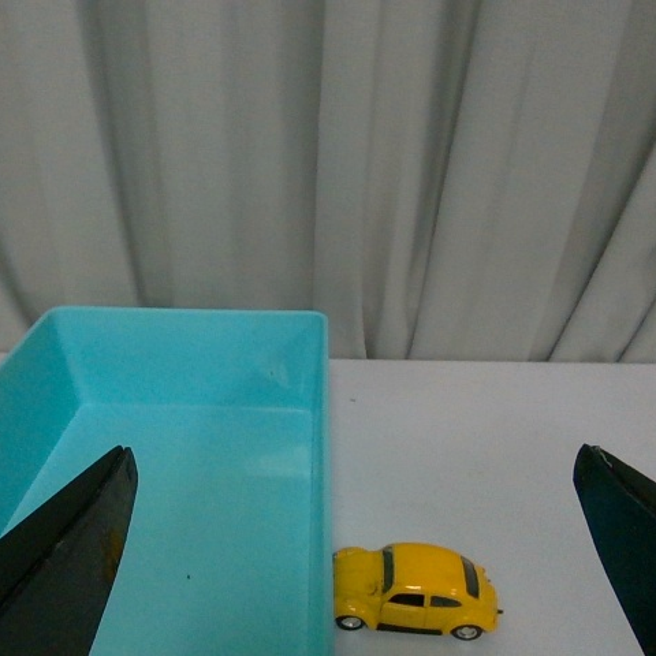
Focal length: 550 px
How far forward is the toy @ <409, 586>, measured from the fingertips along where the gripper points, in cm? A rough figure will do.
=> The toy @ <409, 586>: 12 centimetres.
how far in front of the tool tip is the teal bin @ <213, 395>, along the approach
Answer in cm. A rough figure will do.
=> The teal bin @ <213, 395> is 33 centimetres ahead.
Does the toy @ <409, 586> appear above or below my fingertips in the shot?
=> In the shot, the toy @ <409, 586> is below the fingertips.
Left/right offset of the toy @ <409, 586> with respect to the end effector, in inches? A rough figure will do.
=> Something like 2 inches right.
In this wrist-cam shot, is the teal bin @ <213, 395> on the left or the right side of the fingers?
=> My answer: left.
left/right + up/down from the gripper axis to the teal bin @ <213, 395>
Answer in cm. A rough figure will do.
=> The gripper should go 8 centimetres left and 23 centimetres down.
